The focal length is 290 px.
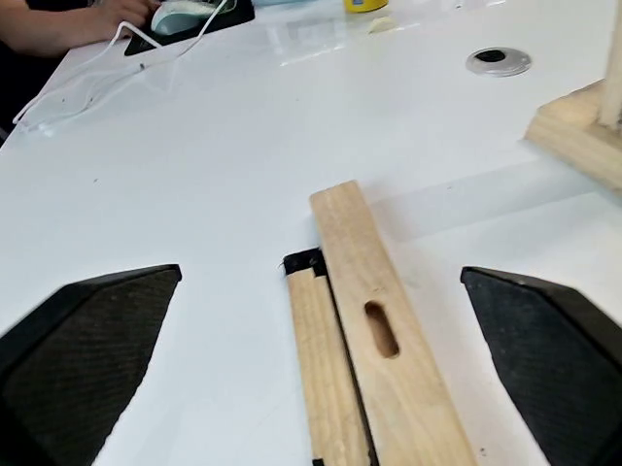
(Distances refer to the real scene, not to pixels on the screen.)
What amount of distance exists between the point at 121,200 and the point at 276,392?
226 millimetres

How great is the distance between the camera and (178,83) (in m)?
0.396

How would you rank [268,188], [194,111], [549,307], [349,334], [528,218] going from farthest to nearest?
[194,111] > [268,188] > [528,218] > [349,334] > [549,307]

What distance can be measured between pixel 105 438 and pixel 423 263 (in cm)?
16.5

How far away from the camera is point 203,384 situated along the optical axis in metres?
0.158

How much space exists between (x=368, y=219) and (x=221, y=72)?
1.134 ft

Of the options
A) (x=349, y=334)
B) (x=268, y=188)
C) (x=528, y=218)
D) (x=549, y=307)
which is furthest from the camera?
(x=268, y=188)

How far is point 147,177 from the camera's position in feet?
0.916

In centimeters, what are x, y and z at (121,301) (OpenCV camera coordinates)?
(-4.5, 1.1, 6.9)

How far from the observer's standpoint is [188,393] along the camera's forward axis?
0.156m

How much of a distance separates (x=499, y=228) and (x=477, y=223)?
0.012 metres

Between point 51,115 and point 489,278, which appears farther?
point 51,115

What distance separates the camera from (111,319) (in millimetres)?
65

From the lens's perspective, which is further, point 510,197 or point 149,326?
point 510,197

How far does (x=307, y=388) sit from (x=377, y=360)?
0.116 ft

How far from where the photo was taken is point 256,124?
0.993 feet

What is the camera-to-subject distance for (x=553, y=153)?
214 mm

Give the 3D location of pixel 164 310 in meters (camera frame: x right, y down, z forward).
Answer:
(-0.043, 0.016, 0.083)

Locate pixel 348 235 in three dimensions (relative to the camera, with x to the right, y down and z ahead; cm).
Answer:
(1.9, -1.1, 17.7)

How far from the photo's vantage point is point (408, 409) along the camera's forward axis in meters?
0.118

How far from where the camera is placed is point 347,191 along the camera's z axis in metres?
0.199

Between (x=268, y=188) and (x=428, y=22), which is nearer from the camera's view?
(x=268, y=188)
